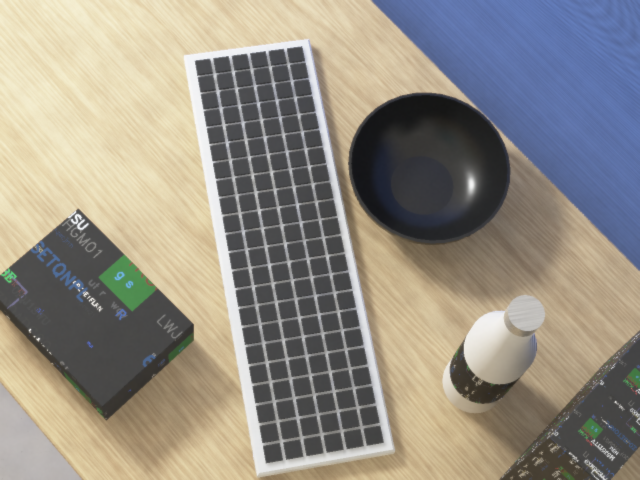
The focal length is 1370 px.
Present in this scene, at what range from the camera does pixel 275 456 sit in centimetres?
125.9

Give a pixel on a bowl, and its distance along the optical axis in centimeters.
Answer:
[429, 168], 138.3 centimeters

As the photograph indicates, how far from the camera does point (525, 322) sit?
109.5 cm

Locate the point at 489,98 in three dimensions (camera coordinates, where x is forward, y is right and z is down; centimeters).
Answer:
(170.9, 21.1, -17.6)

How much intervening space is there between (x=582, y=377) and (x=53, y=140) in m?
0.57

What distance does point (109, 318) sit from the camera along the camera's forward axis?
4.103 feet

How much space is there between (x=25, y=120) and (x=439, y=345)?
46.7 cm

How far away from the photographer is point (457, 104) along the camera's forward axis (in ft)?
4.46

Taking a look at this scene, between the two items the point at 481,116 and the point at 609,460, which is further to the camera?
the point at 481,116

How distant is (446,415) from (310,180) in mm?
265

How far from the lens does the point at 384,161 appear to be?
1379 millimetres

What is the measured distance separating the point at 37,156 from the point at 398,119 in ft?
1.18

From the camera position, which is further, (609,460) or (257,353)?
(257,353)

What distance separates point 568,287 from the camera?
1.35 meters

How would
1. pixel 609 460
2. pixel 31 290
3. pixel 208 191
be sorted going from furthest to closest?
pixel 208 191 → pixel 31 290 → pixel 609 460

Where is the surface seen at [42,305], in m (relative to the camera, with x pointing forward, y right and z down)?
(1.250, -0.253, 0.060)

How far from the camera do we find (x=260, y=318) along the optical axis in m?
1.30

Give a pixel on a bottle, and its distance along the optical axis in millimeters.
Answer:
(494, 355), 1156 millimeters

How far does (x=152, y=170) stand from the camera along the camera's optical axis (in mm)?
1363
